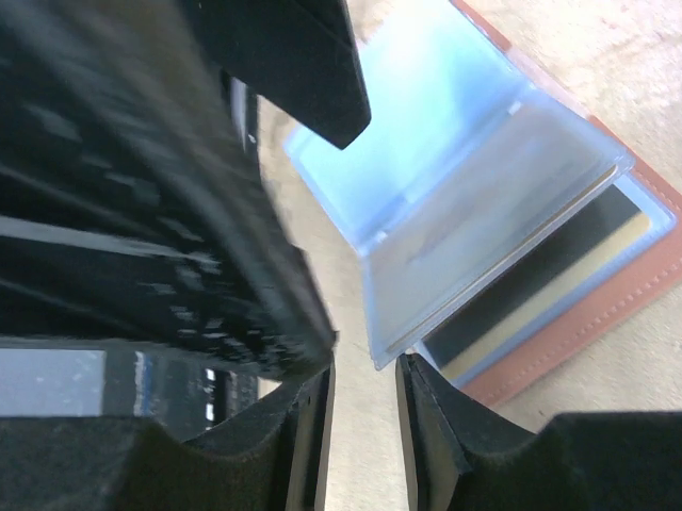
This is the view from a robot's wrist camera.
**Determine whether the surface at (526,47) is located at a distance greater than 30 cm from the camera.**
No

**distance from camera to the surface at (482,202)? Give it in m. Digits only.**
0.152

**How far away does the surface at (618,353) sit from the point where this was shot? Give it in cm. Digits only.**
14.2

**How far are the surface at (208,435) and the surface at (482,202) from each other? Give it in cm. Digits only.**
11.1

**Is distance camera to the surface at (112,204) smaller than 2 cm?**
No

